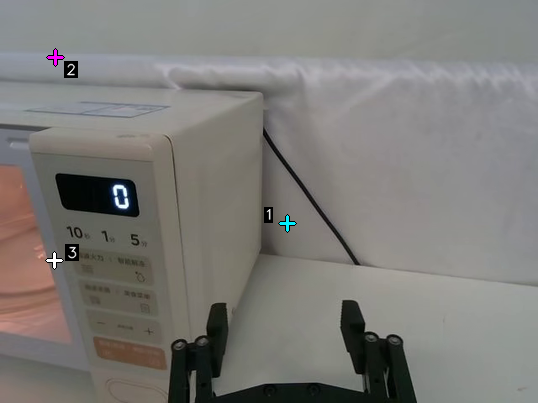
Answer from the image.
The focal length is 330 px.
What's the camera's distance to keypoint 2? ~48.1 cm
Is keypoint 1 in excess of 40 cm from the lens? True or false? true
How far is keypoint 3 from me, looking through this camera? ~22.7 cm
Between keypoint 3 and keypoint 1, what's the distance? ~34.2 cm
